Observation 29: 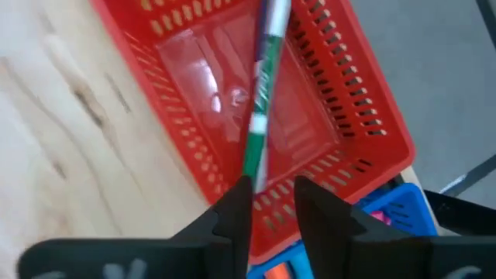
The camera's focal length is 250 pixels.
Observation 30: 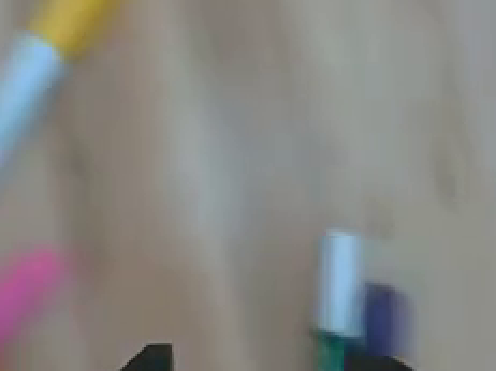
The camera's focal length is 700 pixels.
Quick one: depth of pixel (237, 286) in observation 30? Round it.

approx. 8 in

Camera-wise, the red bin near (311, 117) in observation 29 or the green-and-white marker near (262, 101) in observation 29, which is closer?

the green-and-white marker

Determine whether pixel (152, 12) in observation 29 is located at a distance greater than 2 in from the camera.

yes

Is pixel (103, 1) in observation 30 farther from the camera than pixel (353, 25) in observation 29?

yes

